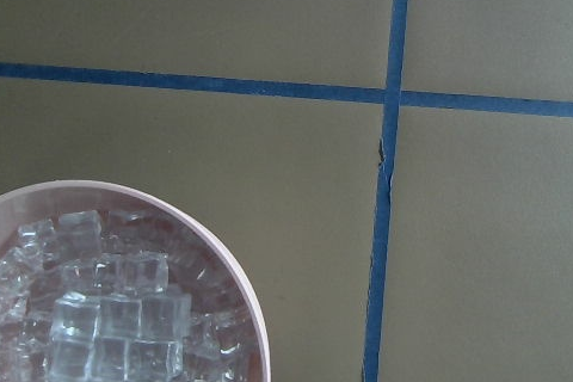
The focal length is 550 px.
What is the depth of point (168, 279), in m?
0.323
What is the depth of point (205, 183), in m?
0.377
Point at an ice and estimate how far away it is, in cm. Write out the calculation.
Location: (4, 303)
Edges: (0, 324), (6, 287)
Size in pixels = sqrt((6 - 0)^2 + (324 - 287)^2) = 37 px
Physical size: about 2.3 cm
Depth = focal length * physical size / size in pixels = 550 * 2.3 / 37 = 34.2 cm
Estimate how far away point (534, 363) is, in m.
0.360
